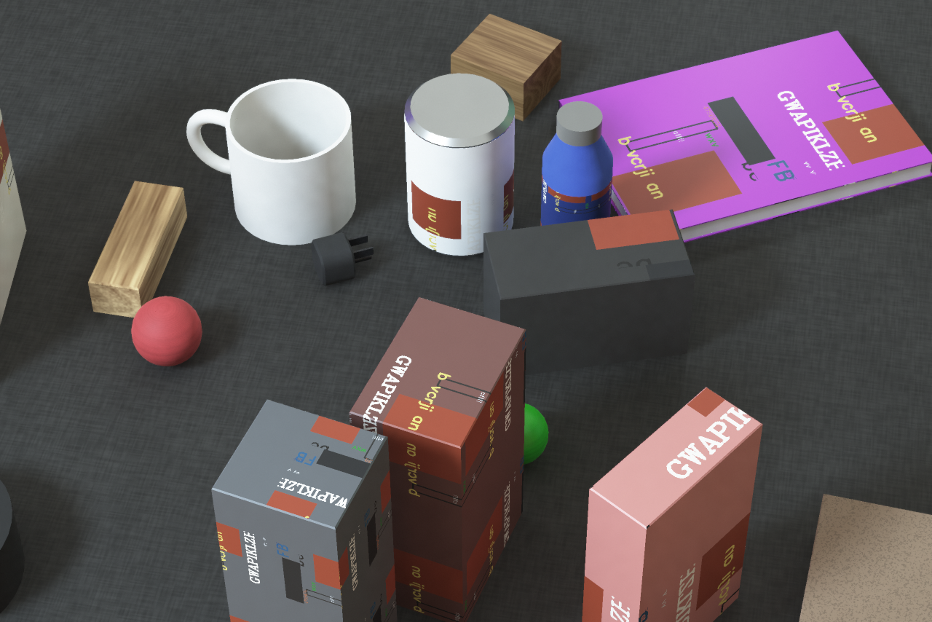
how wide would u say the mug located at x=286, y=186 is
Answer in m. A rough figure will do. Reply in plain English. About 0.1 m.
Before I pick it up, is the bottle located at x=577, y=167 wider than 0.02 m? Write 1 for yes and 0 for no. 1
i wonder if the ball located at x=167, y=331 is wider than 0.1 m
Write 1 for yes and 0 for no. 0
